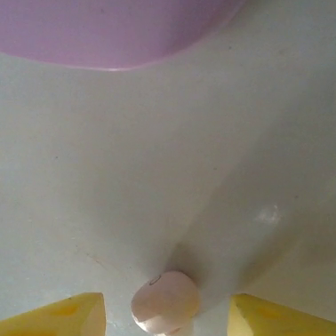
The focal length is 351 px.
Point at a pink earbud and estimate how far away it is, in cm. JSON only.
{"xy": [164, 300], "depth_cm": 9.2}
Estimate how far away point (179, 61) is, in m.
0.073
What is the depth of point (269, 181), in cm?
7.7
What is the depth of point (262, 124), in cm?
7.2
